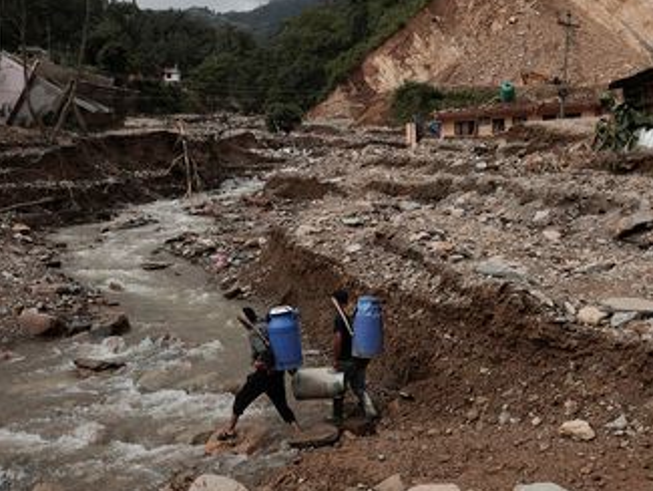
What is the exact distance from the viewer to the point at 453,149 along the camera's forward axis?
90.3 feet

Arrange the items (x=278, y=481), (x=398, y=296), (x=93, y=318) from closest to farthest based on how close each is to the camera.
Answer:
(x=278, y=481)
(x=398, y=296)
(x=93, y=318)

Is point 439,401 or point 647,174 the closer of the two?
point 439,401

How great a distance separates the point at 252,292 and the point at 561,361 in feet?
25.0

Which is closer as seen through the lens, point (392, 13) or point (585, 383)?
point (585, 383)

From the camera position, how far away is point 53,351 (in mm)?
10720

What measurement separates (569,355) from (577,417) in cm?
87

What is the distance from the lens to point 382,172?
22.9 metres

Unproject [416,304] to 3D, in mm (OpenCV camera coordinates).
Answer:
(1332, 845, 9775)

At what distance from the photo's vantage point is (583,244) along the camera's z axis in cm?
1141

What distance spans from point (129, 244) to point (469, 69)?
44.9 m

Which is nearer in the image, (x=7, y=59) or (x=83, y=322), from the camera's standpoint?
(x=83, y=322)

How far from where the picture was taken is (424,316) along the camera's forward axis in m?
9.50

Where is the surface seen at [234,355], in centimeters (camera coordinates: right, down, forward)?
(-150, 174, 1080)

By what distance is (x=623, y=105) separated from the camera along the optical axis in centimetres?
2286

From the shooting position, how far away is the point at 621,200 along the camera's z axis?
13.0 meters

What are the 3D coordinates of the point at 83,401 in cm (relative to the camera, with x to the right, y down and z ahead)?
(-327, 206, 903)

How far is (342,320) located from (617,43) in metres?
51.0

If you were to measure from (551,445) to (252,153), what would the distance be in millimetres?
32136

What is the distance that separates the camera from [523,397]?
24.7 ft

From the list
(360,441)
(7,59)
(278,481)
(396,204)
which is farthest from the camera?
(7,59)

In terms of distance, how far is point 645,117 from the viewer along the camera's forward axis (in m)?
22.4

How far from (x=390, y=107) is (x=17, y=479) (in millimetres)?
52711
